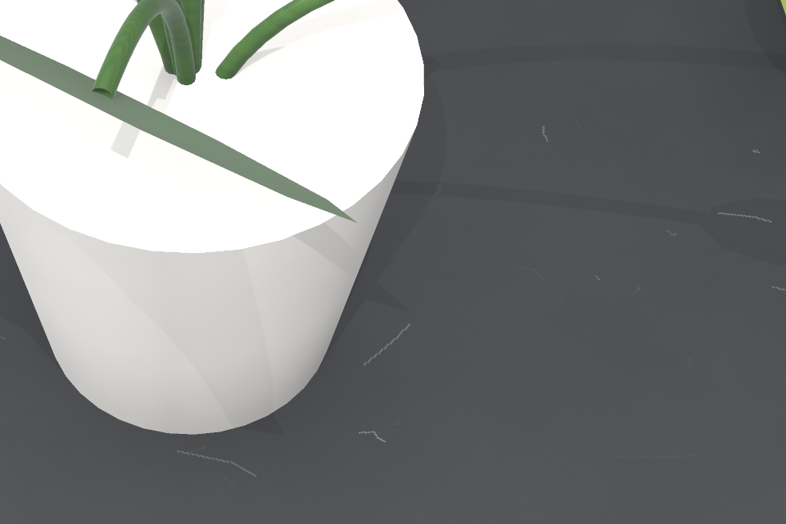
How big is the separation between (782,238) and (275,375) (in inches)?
5.83

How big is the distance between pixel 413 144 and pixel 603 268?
6.2 centimetres

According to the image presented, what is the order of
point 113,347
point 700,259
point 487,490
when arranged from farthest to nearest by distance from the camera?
point 700,259, point 487,490, point 113,347

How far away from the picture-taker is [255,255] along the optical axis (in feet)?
1.35

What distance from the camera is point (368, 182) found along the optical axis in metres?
0.42

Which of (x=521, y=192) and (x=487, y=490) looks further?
(x=521, y=192)

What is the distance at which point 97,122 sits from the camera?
1.393 feet

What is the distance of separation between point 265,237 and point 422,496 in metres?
0.10

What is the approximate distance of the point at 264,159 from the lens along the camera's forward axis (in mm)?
422

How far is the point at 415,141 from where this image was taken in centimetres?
54.7

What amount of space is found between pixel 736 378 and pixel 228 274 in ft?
0.50

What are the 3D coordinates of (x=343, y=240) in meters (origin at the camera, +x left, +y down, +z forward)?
(0.010, -0.005, 0.430)

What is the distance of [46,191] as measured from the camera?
16.23 inches

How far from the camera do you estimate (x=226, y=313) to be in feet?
1.42

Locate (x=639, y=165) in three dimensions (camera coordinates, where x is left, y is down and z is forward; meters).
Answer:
(-0.066, -0.026, 0.548)

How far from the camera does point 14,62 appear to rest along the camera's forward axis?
1.138 ft

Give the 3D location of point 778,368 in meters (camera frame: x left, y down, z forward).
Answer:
(-0.096, 0.027, 0.511)

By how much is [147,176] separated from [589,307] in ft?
0.47

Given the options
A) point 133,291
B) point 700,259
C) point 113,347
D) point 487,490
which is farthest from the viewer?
point 700,259

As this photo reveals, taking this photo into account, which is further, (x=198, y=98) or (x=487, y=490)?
(x=487, y=490)

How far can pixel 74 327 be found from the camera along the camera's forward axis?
452 mm
